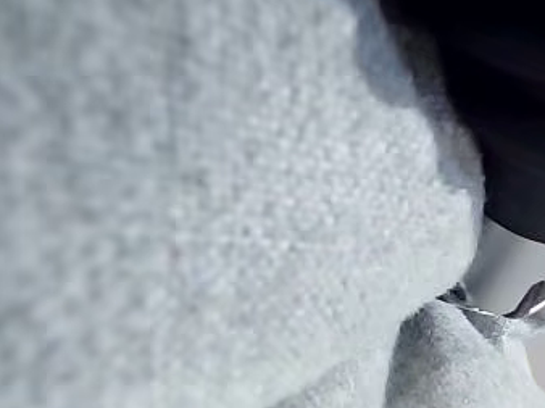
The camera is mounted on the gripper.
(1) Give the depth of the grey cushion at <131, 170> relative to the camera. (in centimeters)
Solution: The camera is 5.7cm from the grey cushion at <131, 170>.
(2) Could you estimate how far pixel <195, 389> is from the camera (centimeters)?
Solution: It's 6.8cm away.
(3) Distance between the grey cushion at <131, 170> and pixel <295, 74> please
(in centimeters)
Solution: 2.2cm or so.
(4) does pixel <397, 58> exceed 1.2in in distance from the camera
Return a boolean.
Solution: True
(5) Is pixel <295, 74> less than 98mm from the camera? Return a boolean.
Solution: True
